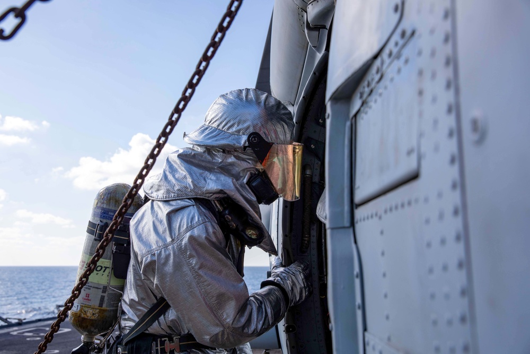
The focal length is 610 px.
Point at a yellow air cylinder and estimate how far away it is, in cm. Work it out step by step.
Location: (103, 277)
Edges: (90, 340), (116, 183)
Size in the image = sqrt((116 - 90)^2 + (340 - 183)^2) = 159 px
Real size: about 47.6 cm
Depth = focal length * real size / size in the image = 610 * 47.6 / 159 = 182.6 cm
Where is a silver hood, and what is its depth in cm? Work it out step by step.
Location: (209, 180)
Edges: (165, 165), (257, 201)
Size in the image = sqrt((257 - 165)^2 + (201 - 165)^2) = 99 px
Real size: about 28.2 cm
Depth = focal length * real size / size in the image = 610 * 28.2 / 99 = 173.8 cm
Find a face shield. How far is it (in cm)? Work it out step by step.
Location: (279, 164)
Edges: (257, 132), (299, 197)
Size in the image = sqrt((299 - 257)^2 + (197 - 132)^2) = 77 px
Real size: about 23.7 cm
Depth = focal length * real size / size in the image = 610 * 23.7 / 77 = 187.8 cm
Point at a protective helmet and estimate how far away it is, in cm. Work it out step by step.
Location: (257, 135)
Edges: (219, 97), (299, 191)
Size in the image = sqrt((299 - 219)^2 + (191 - 97)^2) = 123 px
Real size: about 37.6 cm
Depth = focal length * real size / size in the image = 610 * 37.6 / 123 = 186.5 cm
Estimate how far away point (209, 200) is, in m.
1.720
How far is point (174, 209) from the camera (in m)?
1.646
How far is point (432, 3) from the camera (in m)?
1.058
